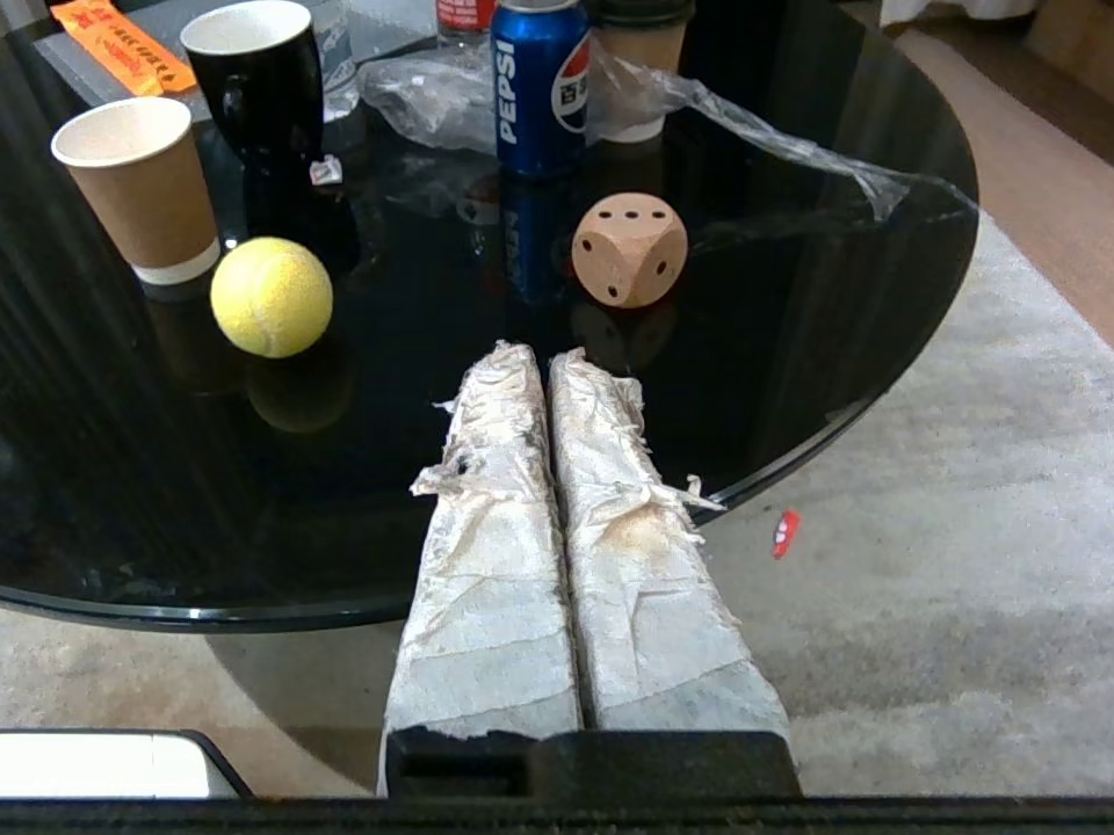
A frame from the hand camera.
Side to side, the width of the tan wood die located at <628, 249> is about 6.8 cm.
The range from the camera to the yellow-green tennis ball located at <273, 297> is 39.6 cm.
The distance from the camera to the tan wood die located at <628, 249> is 41.5 cm.
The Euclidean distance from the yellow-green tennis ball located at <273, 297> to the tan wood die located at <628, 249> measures 19.6 cm.
